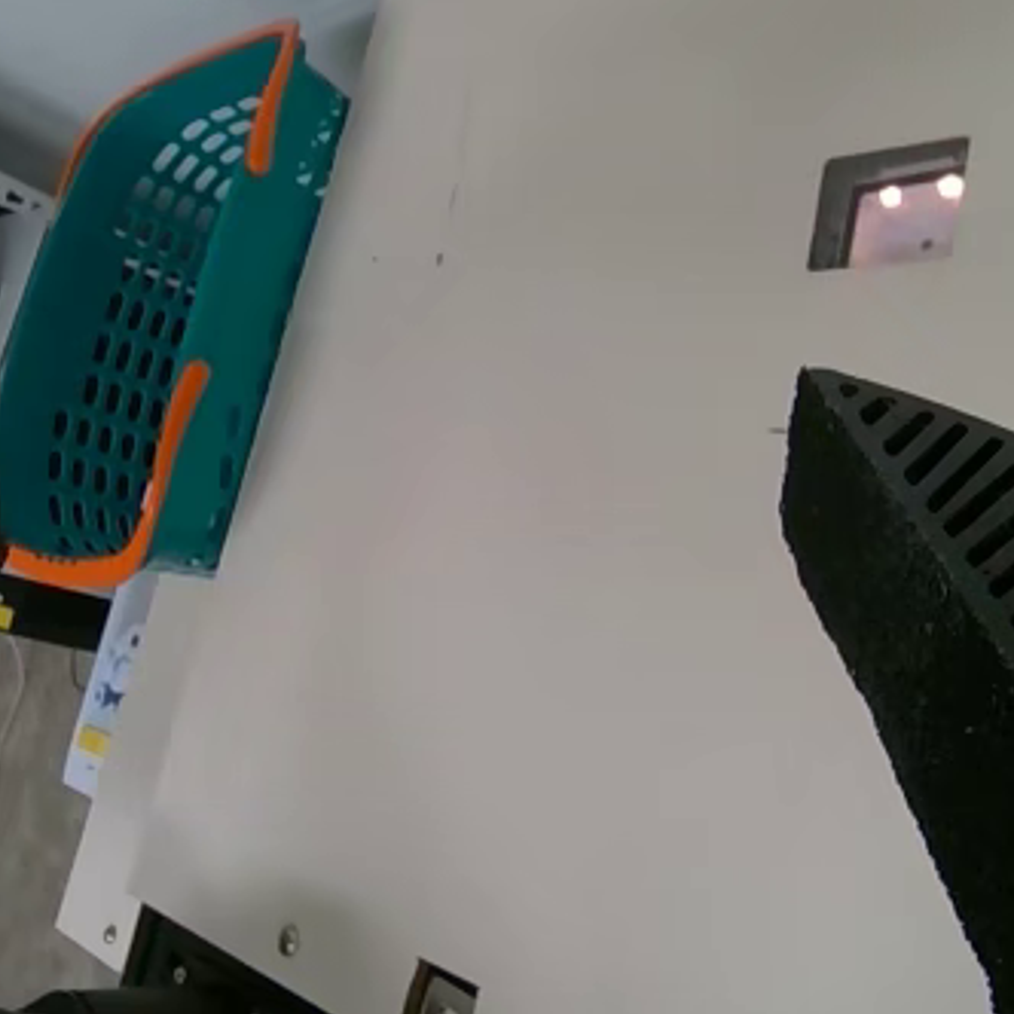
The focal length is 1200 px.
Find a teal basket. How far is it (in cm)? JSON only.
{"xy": [142, 352], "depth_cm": 93.7}
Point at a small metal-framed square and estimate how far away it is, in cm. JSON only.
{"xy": [887, 206], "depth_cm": 47.6}
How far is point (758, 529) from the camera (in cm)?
47.0
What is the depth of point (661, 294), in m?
0.55
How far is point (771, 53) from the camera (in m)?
0.54
